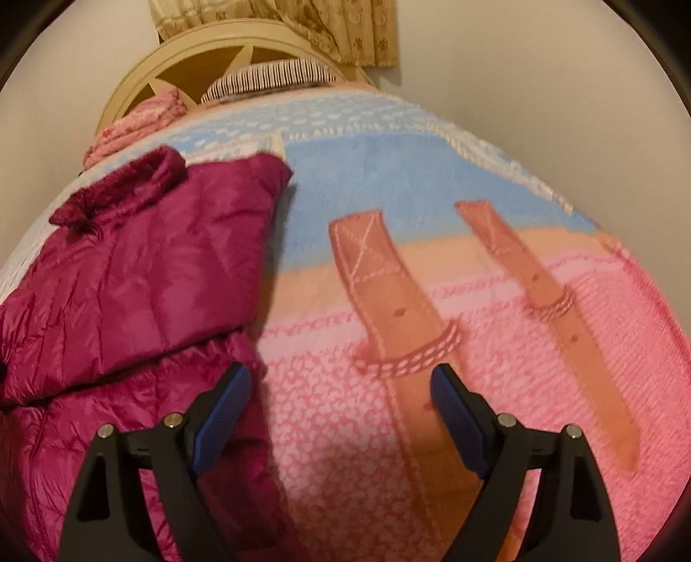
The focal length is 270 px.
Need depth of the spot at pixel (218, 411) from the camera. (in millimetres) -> Depth: 77 mm.
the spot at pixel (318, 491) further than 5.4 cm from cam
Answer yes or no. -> Yes
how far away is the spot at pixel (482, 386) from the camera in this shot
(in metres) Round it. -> Somewhere near 0.12 m.
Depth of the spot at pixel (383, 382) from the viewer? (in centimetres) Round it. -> 12 cm from the camera.
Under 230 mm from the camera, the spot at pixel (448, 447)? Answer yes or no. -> Yes
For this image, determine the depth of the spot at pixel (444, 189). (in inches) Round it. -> It's about 10 in away.
